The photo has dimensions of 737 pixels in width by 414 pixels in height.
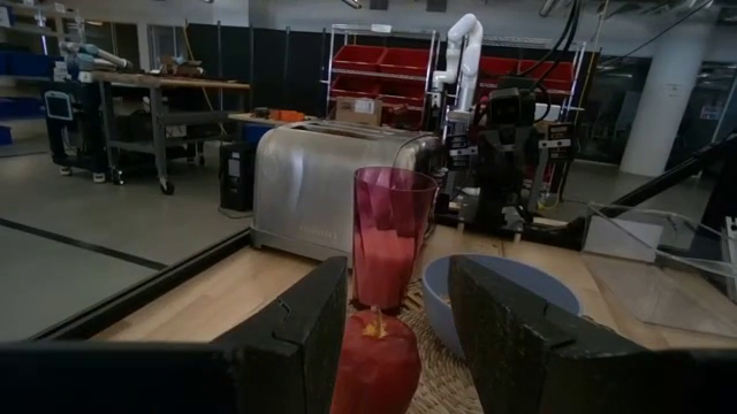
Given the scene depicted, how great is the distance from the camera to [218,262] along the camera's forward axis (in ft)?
1.69

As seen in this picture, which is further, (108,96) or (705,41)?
(705,41)

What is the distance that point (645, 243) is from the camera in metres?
0.65

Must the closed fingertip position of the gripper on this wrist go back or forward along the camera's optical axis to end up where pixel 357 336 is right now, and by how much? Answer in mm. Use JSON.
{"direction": "forward", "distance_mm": 149}

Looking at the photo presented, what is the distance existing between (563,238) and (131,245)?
2.62 metres

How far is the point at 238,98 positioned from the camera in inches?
175.42

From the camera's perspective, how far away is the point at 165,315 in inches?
15.39

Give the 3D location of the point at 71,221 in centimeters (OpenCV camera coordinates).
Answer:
(-219.3, 8.1, 270.7)

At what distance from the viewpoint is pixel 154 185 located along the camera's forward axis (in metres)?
3.66

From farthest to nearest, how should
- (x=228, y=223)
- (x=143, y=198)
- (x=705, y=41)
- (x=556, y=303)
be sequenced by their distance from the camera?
(x=705, y=41)
(x=143, y=198)
(x=228, y=223)
(x=556, y=303)

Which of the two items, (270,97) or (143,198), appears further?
(270,97)

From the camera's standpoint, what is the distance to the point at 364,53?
475.3cm

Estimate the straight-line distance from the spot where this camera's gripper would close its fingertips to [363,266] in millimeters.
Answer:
306

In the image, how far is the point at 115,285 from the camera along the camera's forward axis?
2001mm

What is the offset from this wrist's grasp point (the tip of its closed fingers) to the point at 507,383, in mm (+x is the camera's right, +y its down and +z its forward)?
(17, 15, -36)

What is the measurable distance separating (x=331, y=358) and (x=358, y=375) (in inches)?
7.00

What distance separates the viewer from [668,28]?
477.3 centimetres

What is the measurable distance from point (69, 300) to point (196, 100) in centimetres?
268.5

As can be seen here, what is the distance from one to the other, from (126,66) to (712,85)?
6.92m

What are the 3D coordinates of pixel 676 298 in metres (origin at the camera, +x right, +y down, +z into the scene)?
(0.455, 0.131, 0.549)

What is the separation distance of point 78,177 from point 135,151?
61.0cm

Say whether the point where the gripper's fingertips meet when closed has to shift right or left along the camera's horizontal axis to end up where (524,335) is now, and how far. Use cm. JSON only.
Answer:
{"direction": "right", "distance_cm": 1.7}

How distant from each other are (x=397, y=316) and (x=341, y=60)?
191.04 inches

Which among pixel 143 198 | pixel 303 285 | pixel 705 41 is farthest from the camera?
pixel 705 41

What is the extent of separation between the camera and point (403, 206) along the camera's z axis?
38.0 cm

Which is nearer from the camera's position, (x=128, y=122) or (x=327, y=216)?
(x=327, y=216)

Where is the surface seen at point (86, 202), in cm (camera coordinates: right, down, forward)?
(-236.1, -6.2, 307.0)
